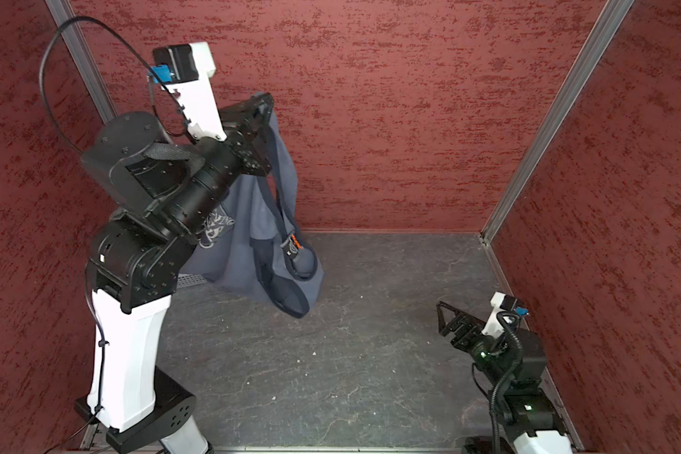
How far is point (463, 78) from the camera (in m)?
0.861
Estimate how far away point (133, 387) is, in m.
0.396
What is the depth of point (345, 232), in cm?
125.9
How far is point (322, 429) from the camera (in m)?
0.818
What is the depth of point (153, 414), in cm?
43.4
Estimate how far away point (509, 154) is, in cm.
103.5
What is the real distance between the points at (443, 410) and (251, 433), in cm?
47.4
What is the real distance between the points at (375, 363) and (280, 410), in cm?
28.1
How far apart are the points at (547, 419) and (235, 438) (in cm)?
63.5
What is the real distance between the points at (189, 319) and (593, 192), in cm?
111.2
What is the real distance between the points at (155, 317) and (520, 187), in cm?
116.0
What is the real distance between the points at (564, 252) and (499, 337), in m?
0.404
